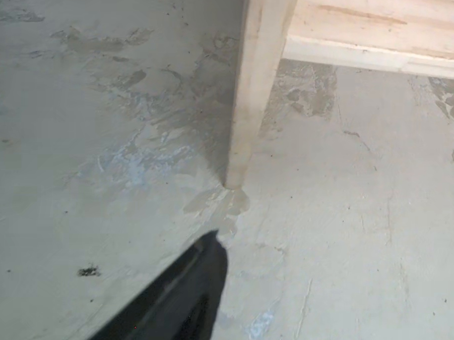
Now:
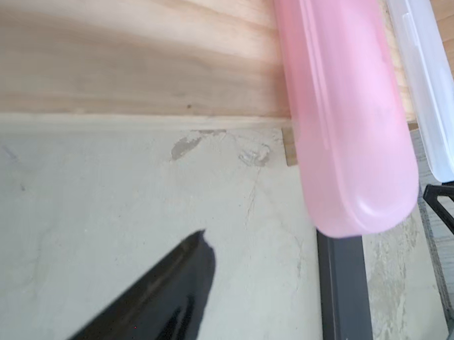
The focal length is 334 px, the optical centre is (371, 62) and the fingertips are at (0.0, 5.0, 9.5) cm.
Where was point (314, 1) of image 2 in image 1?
out of view
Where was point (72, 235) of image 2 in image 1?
[403, 204]
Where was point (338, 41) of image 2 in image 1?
out of view
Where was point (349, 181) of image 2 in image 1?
out of view
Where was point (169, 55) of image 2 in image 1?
out of view
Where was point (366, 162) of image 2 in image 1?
out of view
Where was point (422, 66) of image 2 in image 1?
out of view
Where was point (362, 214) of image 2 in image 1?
out of view
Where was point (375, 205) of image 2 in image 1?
out of view
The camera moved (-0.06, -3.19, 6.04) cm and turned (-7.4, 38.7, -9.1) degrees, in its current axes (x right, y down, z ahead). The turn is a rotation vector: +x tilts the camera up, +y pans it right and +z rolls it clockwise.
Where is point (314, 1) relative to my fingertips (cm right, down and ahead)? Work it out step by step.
Same point in image 1: out of view, so can't triangulate
Depth ≈ 13.4 cm
Right of the camera = (x - centre x) · depth / focal length = (314 - 371) · 13.4 / 334 = -2.3 cm
Down from the camera = (y - centre y) · depth / focal length = (1 - 62) · 13.4 / 334 = -2.4 cm
Offset = (right, down, depth) - fingertips = (-2.3, -2.4, 13.4) - (0.0, 5.0, 9.5) = (-2.3, -7.4, 3.9) cm
If I closed now, would that point be between the fingertips? no
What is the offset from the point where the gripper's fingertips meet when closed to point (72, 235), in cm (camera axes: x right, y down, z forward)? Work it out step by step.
Same point in image 1: (403, 204)
Lens distortion: small
Without the rotation = (403, 204) rotated by (7.4, -38.7, 9.1) degrees = (132, 161)
Shift in y = 161 - 235 = -74 px
Pixels from centre = 161 - 62 = 99 px
Depth = (focal length · move down - pixels from centre · move ahead) / shift = (334 · (-3.19) - 99 · 6.04) / (-74) = (-1065.46 - 597.96) / (-74) = -1663.42 / (-74) = 22.5 cm
Right of the camera ≈ -20.2 cm
Down from the camera ≈ 11.1 cm
Offset = (right, down, depth) - fingertips = (-20.2, 11.1, 22.5) - (0.0, 5.0, 9.5) = (-20.2, 6.1, 13.0) cm
If I closed now, would that point be between the fingertips? no
